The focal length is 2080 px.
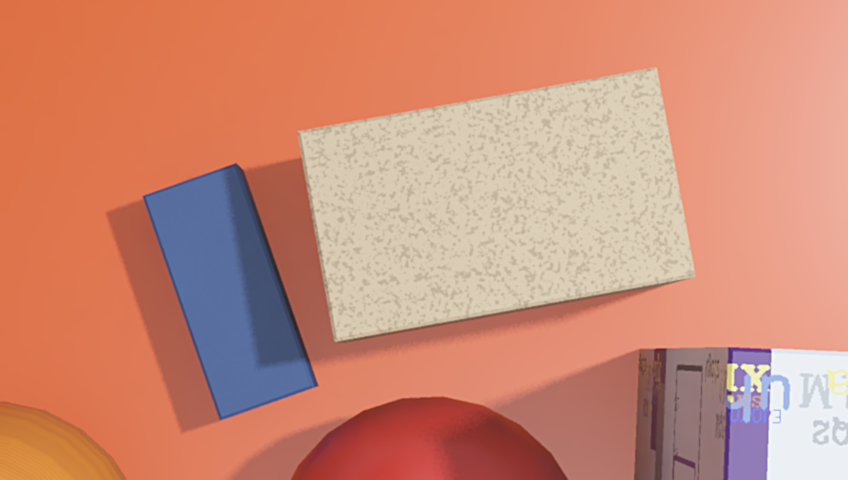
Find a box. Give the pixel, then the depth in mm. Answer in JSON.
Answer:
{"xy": [496, 205], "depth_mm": 486}

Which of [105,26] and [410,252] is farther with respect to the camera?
[105,26]

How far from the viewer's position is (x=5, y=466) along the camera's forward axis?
47.8 centimetres

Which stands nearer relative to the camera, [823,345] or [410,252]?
[410,252]

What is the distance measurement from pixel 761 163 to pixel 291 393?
13.7 centimetres

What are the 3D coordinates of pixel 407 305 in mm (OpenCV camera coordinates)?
(-4, 15, 484)

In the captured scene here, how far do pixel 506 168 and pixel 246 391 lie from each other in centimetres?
9.1

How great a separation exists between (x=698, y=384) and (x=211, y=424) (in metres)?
0.165

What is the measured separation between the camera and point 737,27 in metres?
0.548

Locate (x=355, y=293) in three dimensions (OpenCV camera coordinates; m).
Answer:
(-0.016, 0.012, 0.485)

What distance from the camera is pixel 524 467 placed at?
0.484m

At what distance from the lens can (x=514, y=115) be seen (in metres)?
0.487

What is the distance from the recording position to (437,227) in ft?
1.593

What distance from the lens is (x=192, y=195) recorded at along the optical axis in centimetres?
52.4

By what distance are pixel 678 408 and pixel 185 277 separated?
13.7 cm

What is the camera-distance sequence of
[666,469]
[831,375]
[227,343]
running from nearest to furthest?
[831,375] → [666,469] → [227,343]

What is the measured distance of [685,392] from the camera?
44.3 cm

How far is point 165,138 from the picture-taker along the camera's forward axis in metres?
0.547
